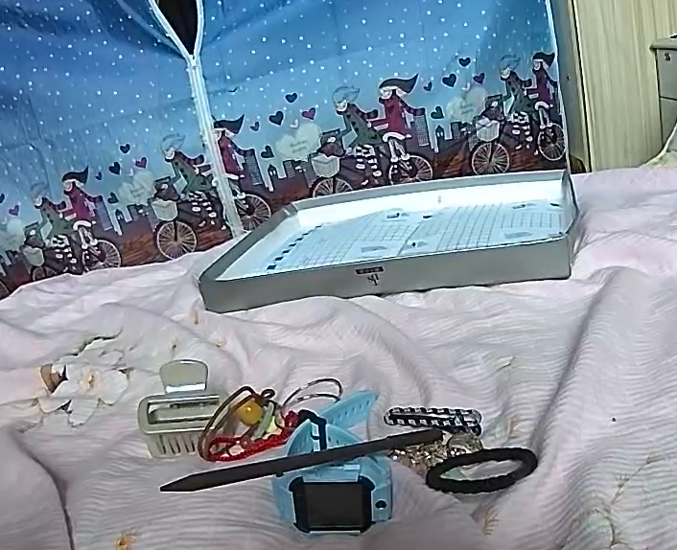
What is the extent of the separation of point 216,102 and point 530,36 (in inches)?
27.34

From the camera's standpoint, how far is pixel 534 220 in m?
0.584

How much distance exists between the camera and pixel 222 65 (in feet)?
3.899

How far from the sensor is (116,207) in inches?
50.60

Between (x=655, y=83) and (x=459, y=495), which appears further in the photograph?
(x=655, y=83)

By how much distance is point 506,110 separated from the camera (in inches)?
49.45

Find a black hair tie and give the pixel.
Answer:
[482, 469]

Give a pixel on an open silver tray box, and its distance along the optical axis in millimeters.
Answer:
(427,267), 478 millimeters

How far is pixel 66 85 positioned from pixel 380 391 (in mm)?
1176

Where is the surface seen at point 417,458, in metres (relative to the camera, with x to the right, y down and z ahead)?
(0.039, 0.093, 0.288)

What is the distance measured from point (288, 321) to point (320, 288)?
1.60 inches

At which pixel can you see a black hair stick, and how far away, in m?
(253,470), 0.281 m

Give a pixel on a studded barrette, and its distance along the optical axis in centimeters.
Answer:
(434, 419), 32.4 centimeters

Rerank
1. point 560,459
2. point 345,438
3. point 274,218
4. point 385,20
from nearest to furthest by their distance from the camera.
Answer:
point 560,459
point 345,438
point 274,218
point 385,20

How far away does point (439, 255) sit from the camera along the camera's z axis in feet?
1.541

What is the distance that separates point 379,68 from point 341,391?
0.962 metres

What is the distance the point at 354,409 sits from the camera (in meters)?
0.338

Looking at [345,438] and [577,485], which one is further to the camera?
[345,438]

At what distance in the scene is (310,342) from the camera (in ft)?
1.501

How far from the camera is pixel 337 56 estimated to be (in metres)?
1.180

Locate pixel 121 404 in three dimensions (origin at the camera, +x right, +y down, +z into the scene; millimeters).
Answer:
(-178, 95, 445)
